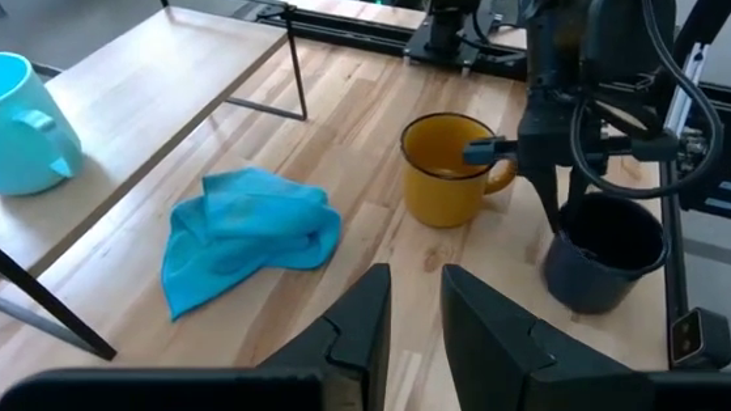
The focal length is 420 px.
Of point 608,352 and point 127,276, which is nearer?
point 608,352

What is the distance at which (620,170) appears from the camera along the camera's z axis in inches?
22.99

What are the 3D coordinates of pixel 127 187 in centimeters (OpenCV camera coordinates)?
(-21.4, -1.6, 38.8)

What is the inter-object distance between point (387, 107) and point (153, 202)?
0.370 metres

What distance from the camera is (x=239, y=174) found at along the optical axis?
558mm

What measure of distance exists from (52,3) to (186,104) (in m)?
3.441

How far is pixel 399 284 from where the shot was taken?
1.561 feet

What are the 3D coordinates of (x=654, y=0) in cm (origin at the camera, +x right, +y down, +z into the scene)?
(21.2, -15.0, 30.1)

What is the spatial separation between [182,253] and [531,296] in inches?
15.75

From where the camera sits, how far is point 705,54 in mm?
577

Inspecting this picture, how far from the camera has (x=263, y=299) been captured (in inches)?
18.54

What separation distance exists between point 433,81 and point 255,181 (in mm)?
366

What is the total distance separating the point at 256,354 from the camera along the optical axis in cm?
43.4

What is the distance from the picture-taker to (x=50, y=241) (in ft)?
1.116

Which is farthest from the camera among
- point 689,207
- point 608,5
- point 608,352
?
point 689,207

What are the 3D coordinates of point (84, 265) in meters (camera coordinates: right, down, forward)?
(-0.330, 0.070, 0.507)

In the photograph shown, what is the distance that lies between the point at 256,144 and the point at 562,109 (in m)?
0.428

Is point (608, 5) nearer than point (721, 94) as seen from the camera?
Yes

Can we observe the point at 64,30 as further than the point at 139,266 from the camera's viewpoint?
Yes

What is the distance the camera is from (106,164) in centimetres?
39.7

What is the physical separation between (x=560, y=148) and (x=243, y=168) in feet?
1.290

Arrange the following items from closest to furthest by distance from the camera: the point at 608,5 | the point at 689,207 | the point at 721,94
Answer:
the point at 608,5 < the point at 721,94 < the point at 689,207

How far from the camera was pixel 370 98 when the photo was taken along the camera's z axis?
704 millimetres
